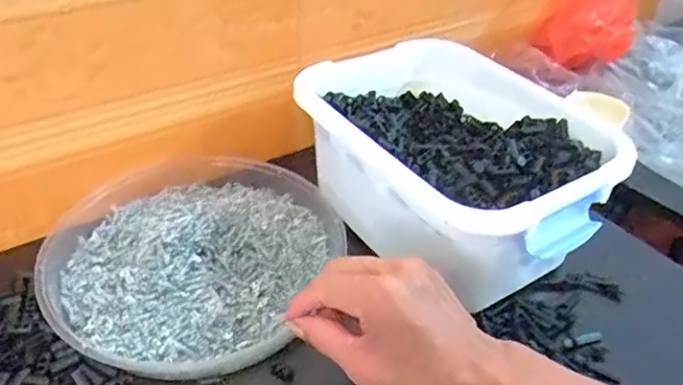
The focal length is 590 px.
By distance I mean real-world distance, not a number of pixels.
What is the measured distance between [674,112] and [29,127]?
68.7cm

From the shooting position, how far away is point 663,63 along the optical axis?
76.4 centimetres

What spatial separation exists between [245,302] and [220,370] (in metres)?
0.056

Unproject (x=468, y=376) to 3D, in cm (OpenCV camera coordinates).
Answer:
(7.4, 10.7, 34.7)

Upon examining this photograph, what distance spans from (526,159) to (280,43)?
268mm

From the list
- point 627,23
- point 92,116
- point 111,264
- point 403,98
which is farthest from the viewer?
point 627,23

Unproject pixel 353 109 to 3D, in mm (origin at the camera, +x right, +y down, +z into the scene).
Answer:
(11, -75, 539)

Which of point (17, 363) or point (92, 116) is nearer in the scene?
point (17, 363)

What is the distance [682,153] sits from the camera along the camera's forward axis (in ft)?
2.048

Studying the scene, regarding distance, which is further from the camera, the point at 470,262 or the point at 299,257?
the point at 299,257

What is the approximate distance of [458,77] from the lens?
1.909ft

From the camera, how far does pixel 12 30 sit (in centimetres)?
45.6

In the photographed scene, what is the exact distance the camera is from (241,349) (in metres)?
0.427

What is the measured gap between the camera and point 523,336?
463 mm

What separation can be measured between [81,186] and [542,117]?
428 millimetres

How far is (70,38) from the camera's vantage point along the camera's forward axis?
1.595 feet

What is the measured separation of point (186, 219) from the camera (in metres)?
0.486

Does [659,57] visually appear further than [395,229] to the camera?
Yes

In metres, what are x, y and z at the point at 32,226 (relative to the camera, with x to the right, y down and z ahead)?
(-0.282, 0.031, 0.543)

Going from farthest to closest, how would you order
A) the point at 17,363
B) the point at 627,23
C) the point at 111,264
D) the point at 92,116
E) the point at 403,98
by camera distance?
the point at 627,23 > the point at 403,98 > the point at 92,116 > the point at 111,264 > the point at 17,363

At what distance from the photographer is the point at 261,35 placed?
578mm

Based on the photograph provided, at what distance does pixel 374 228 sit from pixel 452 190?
2.91 inches

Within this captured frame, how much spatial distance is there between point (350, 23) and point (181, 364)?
0.425 metres
